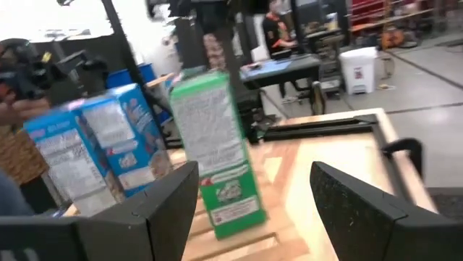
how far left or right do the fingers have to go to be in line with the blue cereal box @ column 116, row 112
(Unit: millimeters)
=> 128 millimeters to the left, approximately.
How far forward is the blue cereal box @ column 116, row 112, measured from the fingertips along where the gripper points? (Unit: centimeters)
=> The blue cereal box @ column 116, row 112: 13.0 centimeters.
